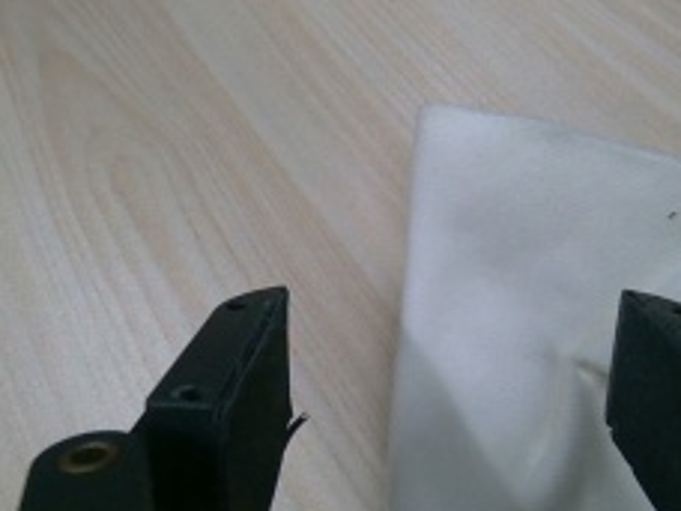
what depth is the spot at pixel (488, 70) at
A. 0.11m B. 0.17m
B
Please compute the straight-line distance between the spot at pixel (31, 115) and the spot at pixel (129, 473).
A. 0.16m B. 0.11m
A
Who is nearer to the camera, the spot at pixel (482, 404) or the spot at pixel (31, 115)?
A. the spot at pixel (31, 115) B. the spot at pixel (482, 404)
B
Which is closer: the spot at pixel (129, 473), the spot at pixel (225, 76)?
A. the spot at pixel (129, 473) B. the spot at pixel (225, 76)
A
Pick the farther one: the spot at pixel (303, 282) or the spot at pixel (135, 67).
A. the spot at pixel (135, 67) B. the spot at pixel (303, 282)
A
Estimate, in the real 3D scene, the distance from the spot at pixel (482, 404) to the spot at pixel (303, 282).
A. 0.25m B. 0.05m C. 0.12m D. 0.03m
B
